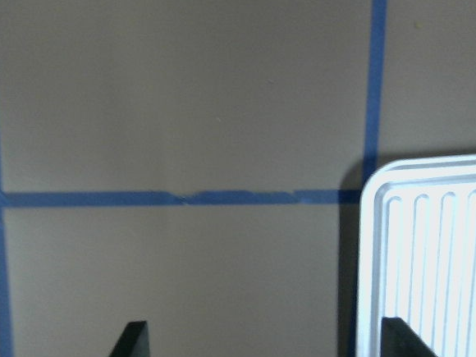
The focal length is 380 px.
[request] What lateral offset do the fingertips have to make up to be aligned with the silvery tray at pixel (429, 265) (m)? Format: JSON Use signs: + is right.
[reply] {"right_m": 0.131}
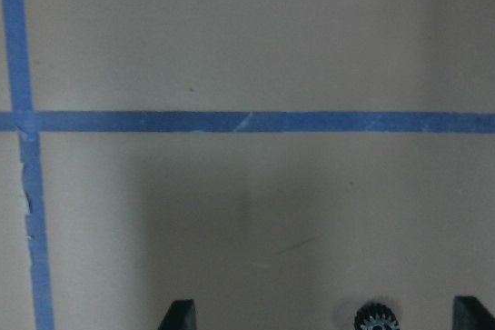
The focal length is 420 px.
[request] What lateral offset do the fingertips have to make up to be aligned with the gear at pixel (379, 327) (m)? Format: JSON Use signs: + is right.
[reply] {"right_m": 0.033}
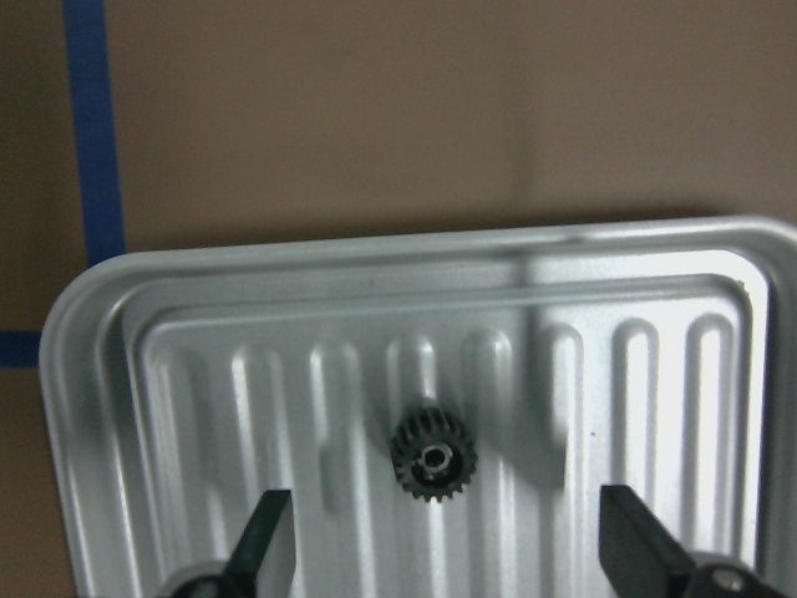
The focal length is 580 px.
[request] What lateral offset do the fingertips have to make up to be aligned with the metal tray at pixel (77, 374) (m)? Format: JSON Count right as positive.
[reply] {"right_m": -0.097}
